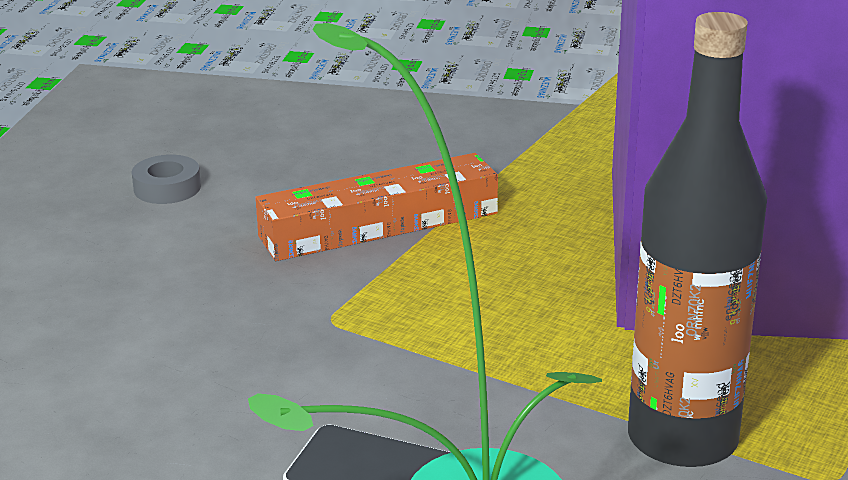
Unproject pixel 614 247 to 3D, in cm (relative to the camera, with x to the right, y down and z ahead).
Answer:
(15.9, 0.6, 125.6)

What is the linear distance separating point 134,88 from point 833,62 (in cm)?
78.3

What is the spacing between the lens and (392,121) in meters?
1.480

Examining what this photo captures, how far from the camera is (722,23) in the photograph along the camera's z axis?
886 millimetres

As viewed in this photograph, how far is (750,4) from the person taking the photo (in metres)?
1.015

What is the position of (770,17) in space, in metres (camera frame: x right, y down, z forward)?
(0.234, -0.150, 1.018)

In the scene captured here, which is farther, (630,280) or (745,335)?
(630,280)

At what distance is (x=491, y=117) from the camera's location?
4.876 feet

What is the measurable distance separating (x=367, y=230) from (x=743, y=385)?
0.389 m

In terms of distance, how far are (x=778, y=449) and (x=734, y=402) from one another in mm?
58

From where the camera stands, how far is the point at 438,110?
59.12 inches

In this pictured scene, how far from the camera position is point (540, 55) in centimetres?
326.8

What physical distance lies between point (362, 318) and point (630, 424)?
244mm

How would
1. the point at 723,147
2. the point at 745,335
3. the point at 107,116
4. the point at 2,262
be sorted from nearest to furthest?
the point at 723,147, the point at 745,335, the point at 2,262, the point at 107,116

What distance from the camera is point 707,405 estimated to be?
38.63 inches

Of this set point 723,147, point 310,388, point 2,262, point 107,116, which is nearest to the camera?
point 723,147

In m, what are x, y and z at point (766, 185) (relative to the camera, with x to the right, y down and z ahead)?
(0.245, -0.039, 1.080)

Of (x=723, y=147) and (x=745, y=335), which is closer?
(x=723, y=147)

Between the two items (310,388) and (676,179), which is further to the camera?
(310,388)

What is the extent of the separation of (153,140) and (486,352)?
47.9cm

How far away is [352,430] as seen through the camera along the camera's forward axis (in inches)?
40.59

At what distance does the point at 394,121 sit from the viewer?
1480 mm

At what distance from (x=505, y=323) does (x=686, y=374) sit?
220mm
